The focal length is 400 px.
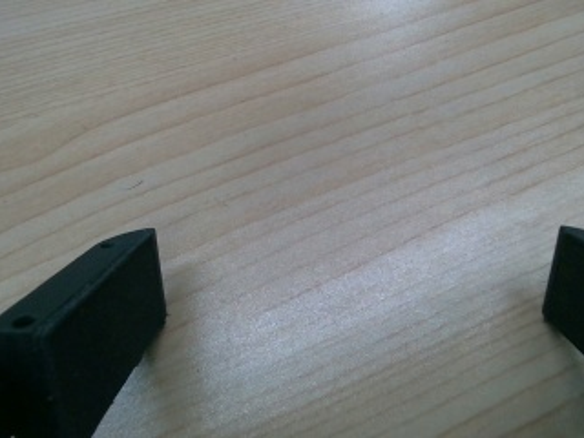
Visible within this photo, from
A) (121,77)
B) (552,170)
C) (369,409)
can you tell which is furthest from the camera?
(121,77)

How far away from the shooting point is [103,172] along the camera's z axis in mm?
118

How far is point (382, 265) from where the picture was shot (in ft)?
0.330

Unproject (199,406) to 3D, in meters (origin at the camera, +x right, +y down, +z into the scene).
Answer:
(-0.020, 0.042, 0.089)

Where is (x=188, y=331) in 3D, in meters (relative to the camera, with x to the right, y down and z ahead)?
(-0.025, 0.027, 0.096)

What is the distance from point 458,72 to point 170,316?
0.116m

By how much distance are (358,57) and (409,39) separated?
0.067 ft

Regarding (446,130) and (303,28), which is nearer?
(446,130)

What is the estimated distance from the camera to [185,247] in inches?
4.16

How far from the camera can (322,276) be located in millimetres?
100

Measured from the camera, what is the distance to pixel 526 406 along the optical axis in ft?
0.278

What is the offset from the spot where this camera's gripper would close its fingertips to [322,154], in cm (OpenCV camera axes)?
(-0.7, -2.6, 0.5)

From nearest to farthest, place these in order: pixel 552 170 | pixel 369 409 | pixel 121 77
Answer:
pixel 369 409, pixel 552 170, pixel 121 77

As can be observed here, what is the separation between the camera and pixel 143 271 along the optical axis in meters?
0.077

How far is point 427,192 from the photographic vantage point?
0.359ft

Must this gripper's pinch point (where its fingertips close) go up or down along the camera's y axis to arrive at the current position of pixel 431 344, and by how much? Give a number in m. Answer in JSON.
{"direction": "down", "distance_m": 0.023}

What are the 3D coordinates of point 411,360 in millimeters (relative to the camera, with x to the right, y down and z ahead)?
(28, 33, 90)

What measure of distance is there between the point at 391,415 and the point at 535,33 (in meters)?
0.136

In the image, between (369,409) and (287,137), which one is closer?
(369,409)

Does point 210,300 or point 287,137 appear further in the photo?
point 287,137

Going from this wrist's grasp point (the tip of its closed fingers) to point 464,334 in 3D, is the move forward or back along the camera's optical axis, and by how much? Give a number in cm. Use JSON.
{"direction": "back", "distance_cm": 2.0}

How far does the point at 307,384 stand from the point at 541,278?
6.4 cm

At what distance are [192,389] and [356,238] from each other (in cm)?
5.4

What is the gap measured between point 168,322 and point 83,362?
36mm

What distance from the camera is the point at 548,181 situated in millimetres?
109

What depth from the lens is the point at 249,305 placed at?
98 mm

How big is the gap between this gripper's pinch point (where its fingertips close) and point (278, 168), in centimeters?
2.9
